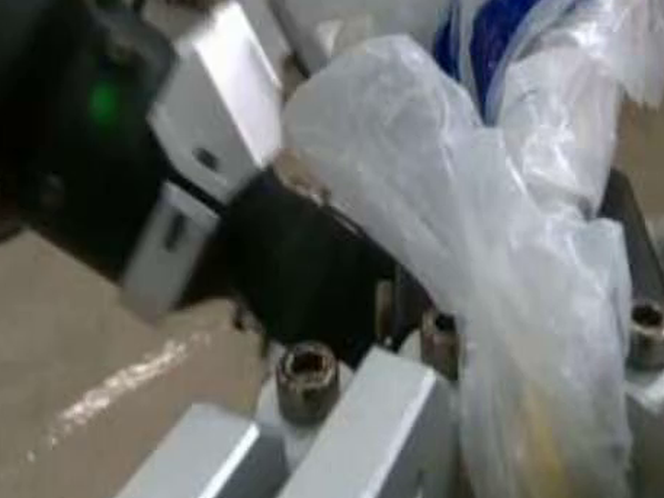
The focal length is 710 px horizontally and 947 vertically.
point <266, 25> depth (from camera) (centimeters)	19.4
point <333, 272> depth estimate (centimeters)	17.6
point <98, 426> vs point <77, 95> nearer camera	point <77, 95>
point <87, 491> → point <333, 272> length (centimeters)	73.1
